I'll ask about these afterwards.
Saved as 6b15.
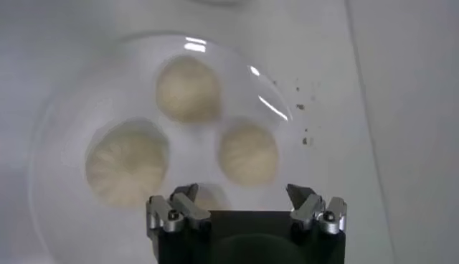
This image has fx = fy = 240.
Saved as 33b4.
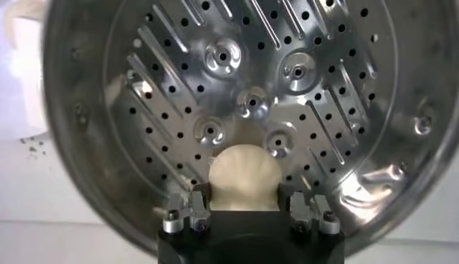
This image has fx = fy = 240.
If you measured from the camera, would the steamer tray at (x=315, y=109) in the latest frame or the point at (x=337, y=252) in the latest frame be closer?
the point at (x=337, y=252) in the latest frame
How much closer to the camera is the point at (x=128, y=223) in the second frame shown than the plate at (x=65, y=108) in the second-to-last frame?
0.033 m
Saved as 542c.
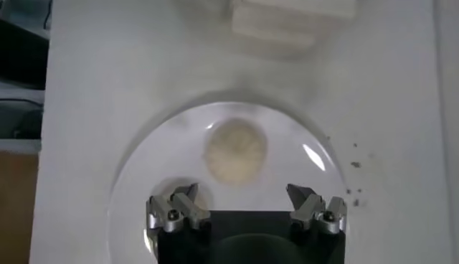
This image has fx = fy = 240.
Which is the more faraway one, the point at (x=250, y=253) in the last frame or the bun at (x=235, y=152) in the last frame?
the bun at (x=235, y=152) in the last frame
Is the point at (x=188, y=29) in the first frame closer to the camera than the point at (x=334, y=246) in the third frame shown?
no
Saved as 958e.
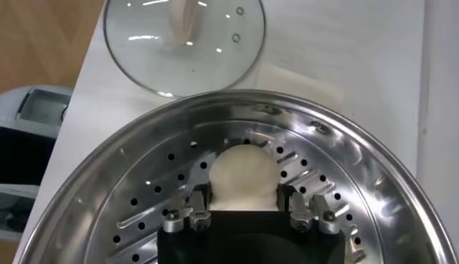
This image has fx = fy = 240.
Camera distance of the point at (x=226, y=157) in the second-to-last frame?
0.312 m
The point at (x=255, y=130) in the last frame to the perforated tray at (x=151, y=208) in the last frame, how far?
0.129 m
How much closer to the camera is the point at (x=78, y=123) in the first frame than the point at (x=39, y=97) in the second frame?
0.097 m
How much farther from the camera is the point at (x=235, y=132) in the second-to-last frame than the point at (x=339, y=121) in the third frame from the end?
0.058 m
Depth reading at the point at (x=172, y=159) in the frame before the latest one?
0.302 m
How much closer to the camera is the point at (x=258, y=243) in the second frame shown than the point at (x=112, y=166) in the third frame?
0.174 m
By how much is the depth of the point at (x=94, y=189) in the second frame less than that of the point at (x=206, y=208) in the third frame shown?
0.107 m
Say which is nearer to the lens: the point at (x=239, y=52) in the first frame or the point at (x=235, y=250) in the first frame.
the point at (x=235, y=250) in the first frame
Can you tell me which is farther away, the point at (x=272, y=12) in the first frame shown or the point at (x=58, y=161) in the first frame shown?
the point at (x=272, y=12) in the first frame shown
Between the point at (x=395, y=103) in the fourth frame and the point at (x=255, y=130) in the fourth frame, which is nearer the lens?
the point at (x=255, y=130) in the fourth frame
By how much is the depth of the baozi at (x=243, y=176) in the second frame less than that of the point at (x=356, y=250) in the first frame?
0.137 m
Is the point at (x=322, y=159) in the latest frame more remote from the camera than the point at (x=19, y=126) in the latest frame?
no
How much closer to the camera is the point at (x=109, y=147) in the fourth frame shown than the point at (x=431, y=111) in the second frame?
0.039 m
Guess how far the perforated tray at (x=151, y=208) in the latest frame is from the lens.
0.231 m
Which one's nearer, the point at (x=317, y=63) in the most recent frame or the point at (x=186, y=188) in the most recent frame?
the point at (x=186, y=188) in the most recent frame
